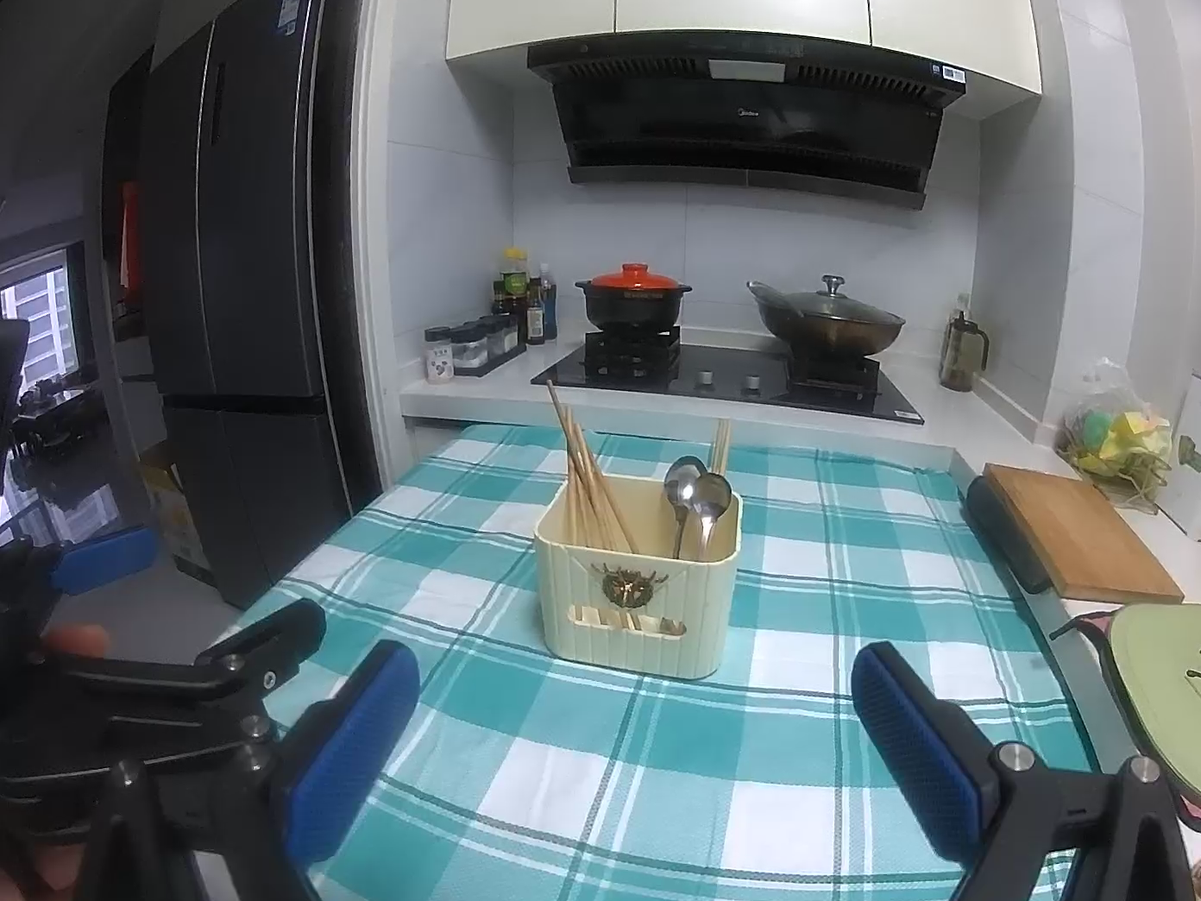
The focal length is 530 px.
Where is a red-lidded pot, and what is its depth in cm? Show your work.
Location: (634, 300)
Edge pixels: (585, 298), (681, 298)
Size in the image = 681 - 585 = 96 px
Actual size ≈ 20.0 cm
Distance from the camera = focal length * actual size / size in the image = 530 * 20.0 / 96 = 110.4 cm
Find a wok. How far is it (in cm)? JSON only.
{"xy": [826, 324], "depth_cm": 90.0}
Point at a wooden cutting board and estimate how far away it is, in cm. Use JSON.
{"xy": [1080, 538], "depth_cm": 46.4}
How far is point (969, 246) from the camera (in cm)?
106.3
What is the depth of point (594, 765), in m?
0.346
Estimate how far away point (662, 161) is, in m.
1.078
